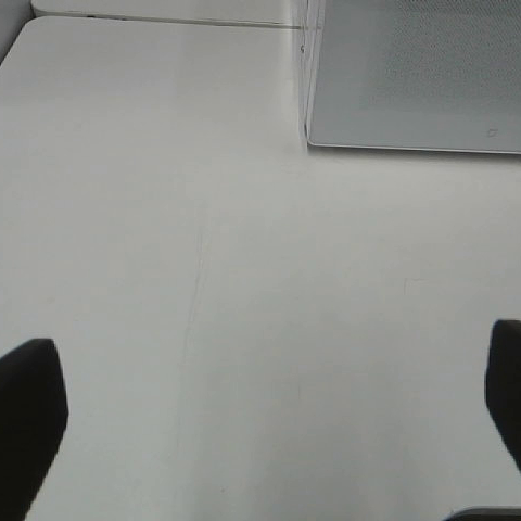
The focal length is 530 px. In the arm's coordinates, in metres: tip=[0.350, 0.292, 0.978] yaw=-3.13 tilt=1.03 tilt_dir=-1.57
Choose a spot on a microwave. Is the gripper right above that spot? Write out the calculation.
Microwave: pixel (466, 76)
Going straight down, the gripper lands: below the image
Error right in the image ≈ 0.173 m
Error up in the image ≈ 0.357 m
Image right, in the arm's axes = (cos(yaw), sin(yaw)) = (cos(-3.13), sin(-3.13)) = (-1.000, -0.012)
Image up, in the arm's axes = (-sin(yaw), cos(yaw)) = (0.012, -1.000)
Move = error right · image right + error up · image up = 0.173 · (-1.000, -0.012) + 0.357 · (0.012, -1.000) = (-0.169, -0.359) m
New position = tip + move = (0.350, 0.292) + (-0.169, -0.359) = (0.181, -0.067) m
Distance to move = √((-0.169)² + (-0.359)²) = 0.397 m
Lined up (within 0.02 m)? 0.397 ≥ 0.02, so no
